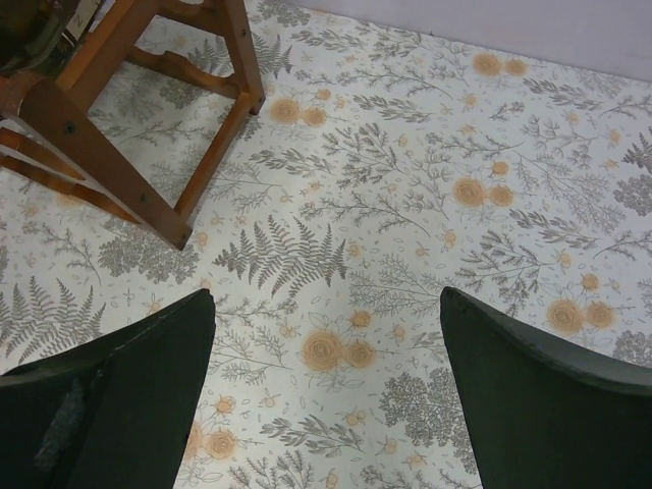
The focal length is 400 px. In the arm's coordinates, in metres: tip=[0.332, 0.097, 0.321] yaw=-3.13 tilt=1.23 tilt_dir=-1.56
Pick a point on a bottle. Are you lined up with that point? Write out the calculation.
Bottle: pixel (42, 31)
Spot straight below the gripper: (331, 364)
Gap right in the picture ~ -0.184 m
Gap up in the picture ~ 0.190 m
Picture right, in the arm's axes = (cos(yaw), sin(yaw)) = (cos(-3.13), sin(-3.13)) = (-1.000, -0.012)
Picture up, in the arm's axes = (-sin(yaw), cos(yaw)) = (0.012, -1.000)
Move = gap right * picture right + gap up * picture up = -0.184 * (-1.000, -0.012) + 0.190 * (0.012, -1.000) = (0.186, -0.188) m
Target = tip + move = (0.332, 0.097) + (0.186, -0.188) = (0.518, -0.091) m
Length of the move = sqrt(0.186**2 + (-0.188)**2) = 0.264 m
Lined up (within 0.02 m)? 0.264 >= 0.02, so no
